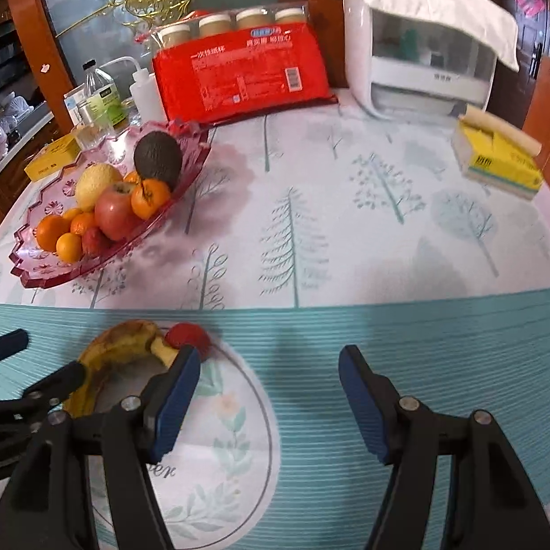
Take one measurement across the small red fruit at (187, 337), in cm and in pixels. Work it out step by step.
Real size ≈ 3.2 cm
Endpoints: (169, 329), (209, 347)
Apparent size = √((209 - 169)² + (347 - 329)²) = 44 px
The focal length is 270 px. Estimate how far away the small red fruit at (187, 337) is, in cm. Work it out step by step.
Depth = focal length × real size / apparent size = 270 × 3.2 / 44 = 19.6 cm
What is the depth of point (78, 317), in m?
0.234
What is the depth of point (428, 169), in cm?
29.3
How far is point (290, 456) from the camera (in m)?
0.156
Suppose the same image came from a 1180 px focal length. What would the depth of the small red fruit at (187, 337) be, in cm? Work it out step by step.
Depth = focal length × real size / apparent size = 1180 × 3.2 / 44 = 85.8 cm
